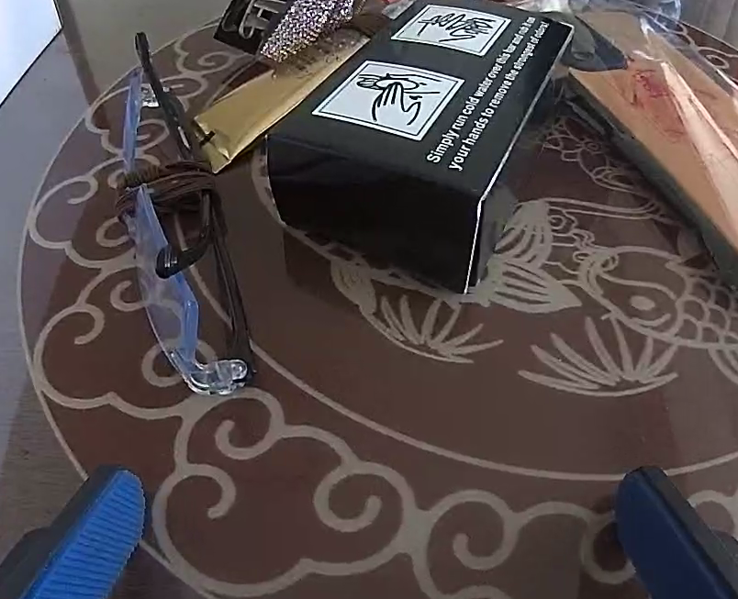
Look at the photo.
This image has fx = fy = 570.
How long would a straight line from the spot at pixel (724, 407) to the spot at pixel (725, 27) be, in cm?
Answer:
28.6 centimetres
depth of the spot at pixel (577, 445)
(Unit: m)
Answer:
0.123 metres
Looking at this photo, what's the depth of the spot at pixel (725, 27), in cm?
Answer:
27.8 centimetres
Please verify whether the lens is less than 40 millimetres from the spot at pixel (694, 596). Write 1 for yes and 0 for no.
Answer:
0
